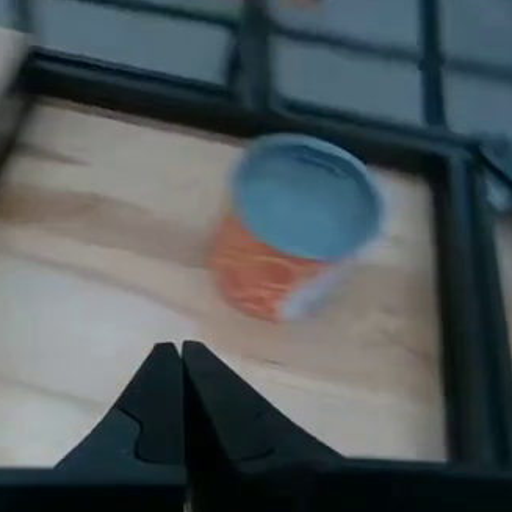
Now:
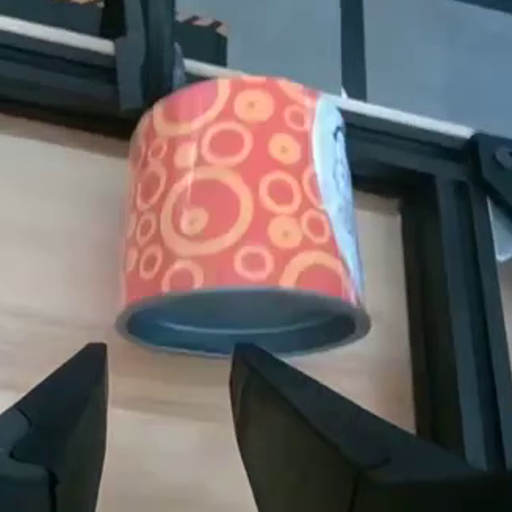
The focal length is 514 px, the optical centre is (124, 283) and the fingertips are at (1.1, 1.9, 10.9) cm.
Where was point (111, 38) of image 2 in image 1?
[236, 76]
